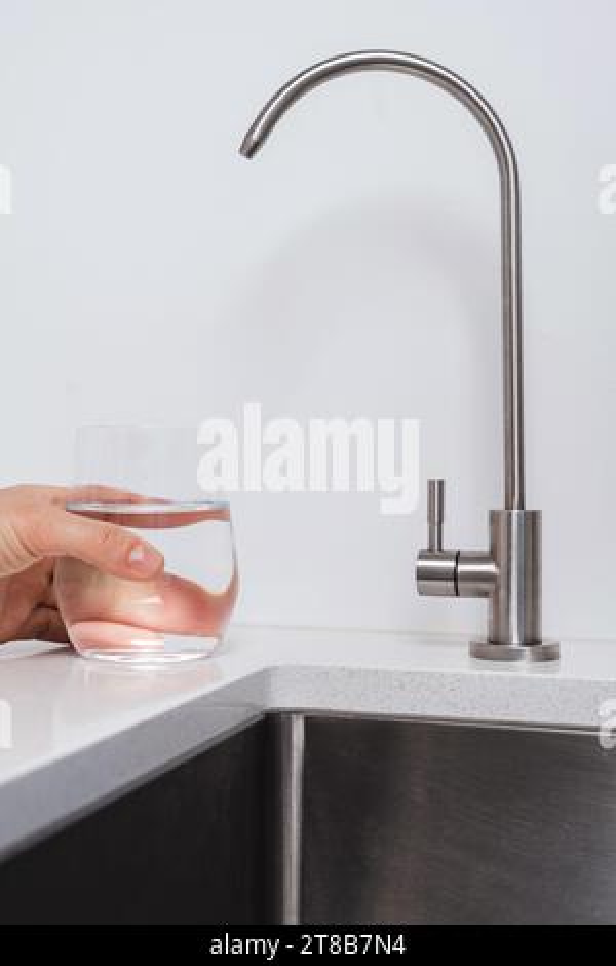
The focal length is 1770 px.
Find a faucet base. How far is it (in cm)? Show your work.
Pixel: (516, 652)
Endpoints: (471, 650), (559, 652)
Size in pixels = sqrt((559 - 471)**2 + (652 - 650)**2) = 88 px
Physical size ~ 4.4 cm
Depth = focal length * physical size / size in pixels = 1770 * 4.4 / 88 = 88.5 cm
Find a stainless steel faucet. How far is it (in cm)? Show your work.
Pixel: (508, 523)
Endpoints: (397, 54), (524, 658)
Size in pixels = sqrt((524 - 397)**2 + (658 - 54)**2) = 617 px
Physical size ~ 31.0 cm
Depth = focal length * physical size / size in pixels = 1770 * 31.0 / 617 = 88.9 cm
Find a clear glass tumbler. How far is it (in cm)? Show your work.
Pixel: (173, 527)
Endpoints: (142, 428), (157, 662)
Size in pixels = sqrt((157 - 142)**2 + (662 - 428)**2) = 234 px
Physical size ~ 11.2 cm
Depth = focal length * physical size / size in pixels = 1770 * 11.2 / 234 = 84.7 cm
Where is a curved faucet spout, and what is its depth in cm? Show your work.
Pixel: (508, 212)
Endpoints: (360, 52), (520, 508)
Size in pixels = sqrt((520 - 360)**2 + (508 - 52)**2) = 483 px
Physical size ~ 24.5 cm
Depth = focal length * physical size / size in pixels = 1770 * 24.5 / 483 = 89.8 cm
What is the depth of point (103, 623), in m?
0.844
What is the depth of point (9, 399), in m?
1.060
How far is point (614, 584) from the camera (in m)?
0.948
